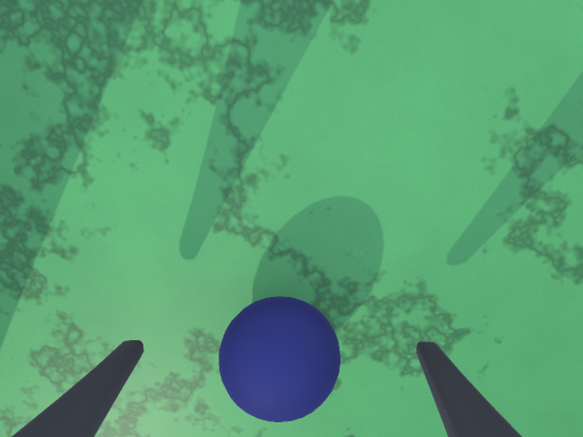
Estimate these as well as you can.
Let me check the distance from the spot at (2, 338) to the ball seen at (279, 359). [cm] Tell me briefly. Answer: ~13 cm
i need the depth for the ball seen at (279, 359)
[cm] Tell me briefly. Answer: About 14 cm from the camera.
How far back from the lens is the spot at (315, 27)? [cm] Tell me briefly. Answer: Around 15 cm.
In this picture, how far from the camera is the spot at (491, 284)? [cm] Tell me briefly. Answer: Roughly 17 cm from the viewpoint.
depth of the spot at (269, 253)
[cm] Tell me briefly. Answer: Roughly 17 cm from the viewpoint.
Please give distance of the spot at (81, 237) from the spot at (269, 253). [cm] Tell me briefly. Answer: Around 7 cm.
